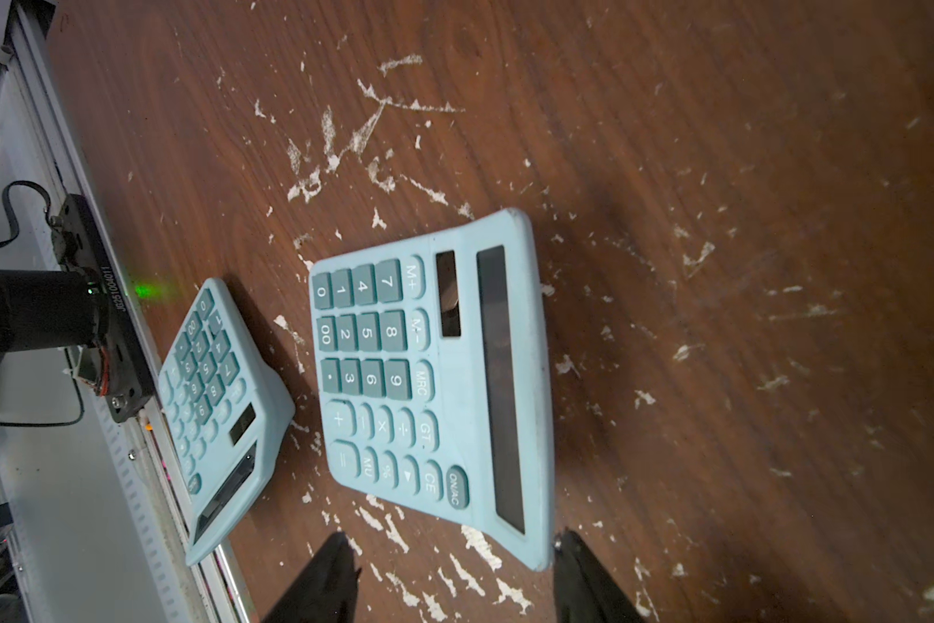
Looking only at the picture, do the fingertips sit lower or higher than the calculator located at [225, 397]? lower
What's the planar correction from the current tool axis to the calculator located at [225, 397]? 0.146 metres to the left; 0.057 metres down
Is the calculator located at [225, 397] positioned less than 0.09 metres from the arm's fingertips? no
